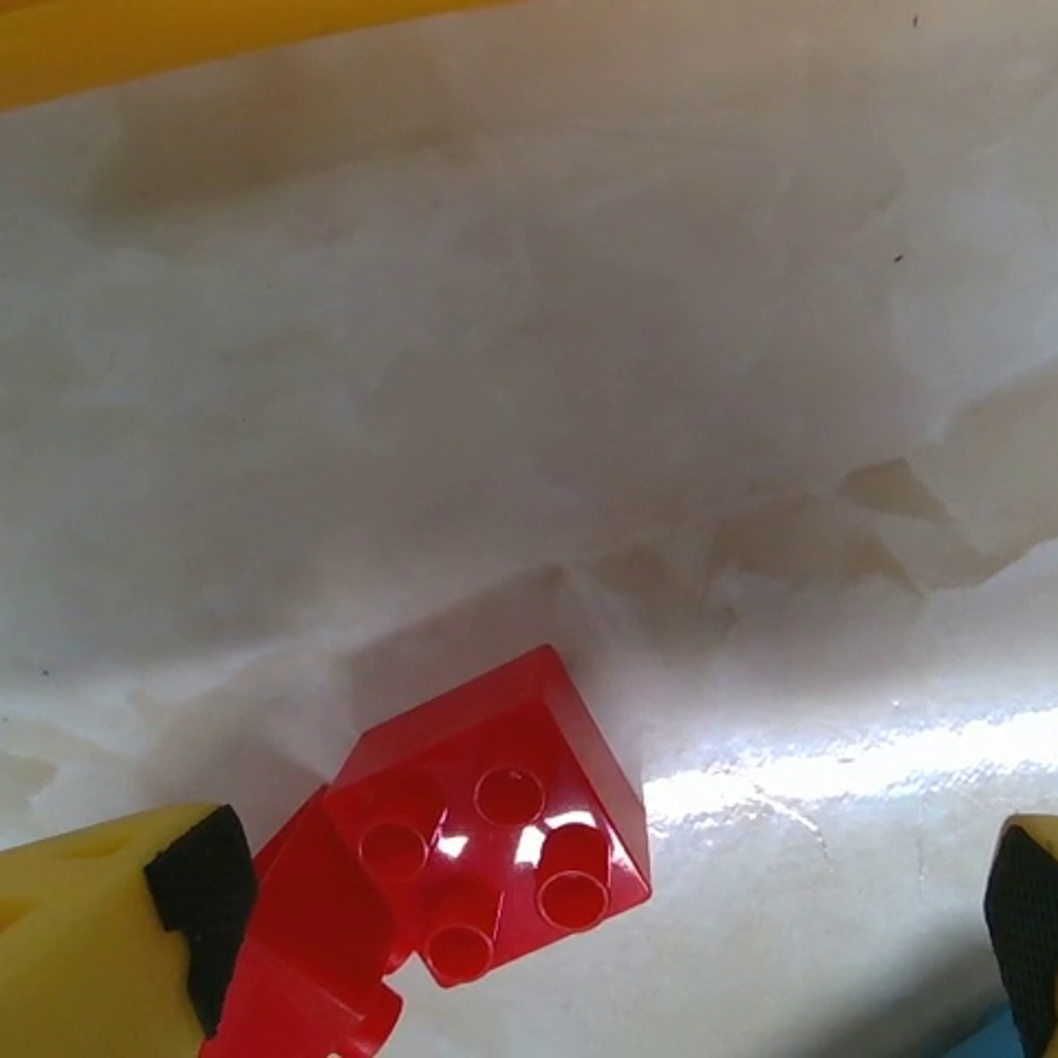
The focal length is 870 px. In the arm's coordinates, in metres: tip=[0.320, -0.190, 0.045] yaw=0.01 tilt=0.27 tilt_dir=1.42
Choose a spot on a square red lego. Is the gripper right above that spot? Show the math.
Square red lego: pixel (488, 810)
Where the gripper would land: (611, 790)
Offset right in the picture ≈ -0.015 m
Offset up in the picture ≈ -0.001 m
Picture right, in the arm's axes = (cos(yaw), sin(yaw)) = (cos(0.01), sin(0.01)) = (1.000, 0.010)
Picture up, in the arm's axes = (-sin(yaw), cos(yaw)) = (-0.010, 1.000)
Move = offset right × picture right + offset up × picture up = -0.015 × (1.000, 0.010) + (-0.001) × (-0.010, 1.000) = (-0.015, -0.001) m
Target = tip + move = (0.320, -0.190) + (-0.015, -0.001) = (0.305, -0.191) m
Distance to move = √((-0.015)² + (-0.001)²) = 0.015 m
Lined up (within 0.02 m)? 0.015 < 0.02, so yes
